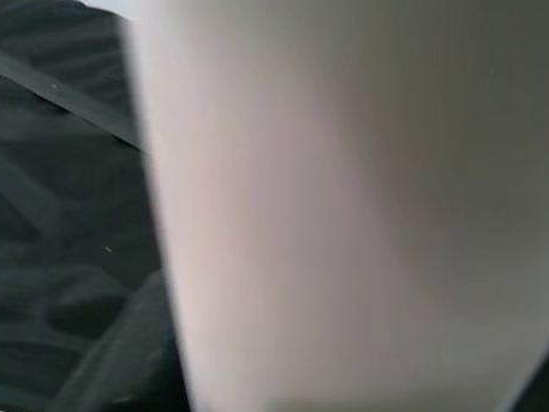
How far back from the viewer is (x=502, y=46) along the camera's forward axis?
1.84 inches

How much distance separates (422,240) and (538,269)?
0.059 feet

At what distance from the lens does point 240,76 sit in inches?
2.12

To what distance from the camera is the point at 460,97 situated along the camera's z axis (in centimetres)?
4.8

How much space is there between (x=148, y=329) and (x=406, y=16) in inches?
1.92

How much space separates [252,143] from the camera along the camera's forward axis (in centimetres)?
5.5

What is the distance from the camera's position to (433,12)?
0.149 ft

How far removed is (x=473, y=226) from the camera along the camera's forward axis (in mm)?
53

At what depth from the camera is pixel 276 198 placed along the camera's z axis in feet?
0.183

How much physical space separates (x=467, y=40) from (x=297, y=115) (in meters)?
0.019

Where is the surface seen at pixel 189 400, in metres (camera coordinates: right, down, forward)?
(-0.011, 0.025, 0.063)

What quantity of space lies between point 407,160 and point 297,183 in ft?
0.040

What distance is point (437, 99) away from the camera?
0.048 metres

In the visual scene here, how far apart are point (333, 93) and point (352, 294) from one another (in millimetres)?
23

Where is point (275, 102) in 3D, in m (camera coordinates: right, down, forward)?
(0.000, -0.011, 0.052)

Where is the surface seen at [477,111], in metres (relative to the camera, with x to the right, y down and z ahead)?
(0.021, -0.010, 0.048)

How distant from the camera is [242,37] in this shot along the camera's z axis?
53mm
